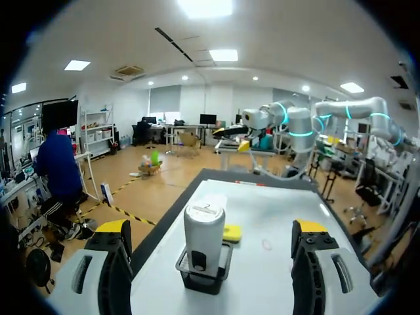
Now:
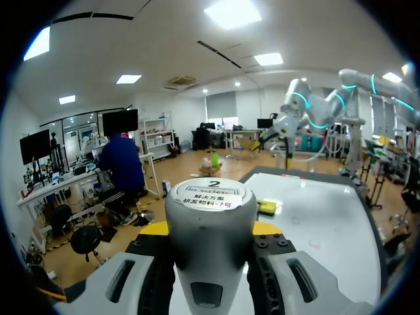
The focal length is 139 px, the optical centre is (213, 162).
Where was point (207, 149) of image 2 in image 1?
[147, 145]
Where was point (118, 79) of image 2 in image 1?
[66, 65]
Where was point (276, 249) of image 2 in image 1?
on the gripper
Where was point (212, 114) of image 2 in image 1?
[154, 108]
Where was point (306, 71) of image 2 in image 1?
[258, 71]
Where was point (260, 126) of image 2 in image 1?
[202, 121]
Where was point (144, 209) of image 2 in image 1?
[85, 218]
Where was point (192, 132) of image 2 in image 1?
[133, 126]
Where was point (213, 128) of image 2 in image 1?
[154, 122]
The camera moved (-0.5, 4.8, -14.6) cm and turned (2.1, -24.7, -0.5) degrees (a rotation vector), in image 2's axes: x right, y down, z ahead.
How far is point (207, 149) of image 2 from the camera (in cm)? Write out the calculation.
Same point in image 1: (147, 145)
Lens distortion: too large to triangulate
Depth ≈ 573.3 cm
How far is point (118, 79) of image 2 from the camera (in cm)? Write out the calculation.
Same point in image 1: (66, 65)
Lens distortion: too large to triangulate
Depth ≈ 245.4 cm
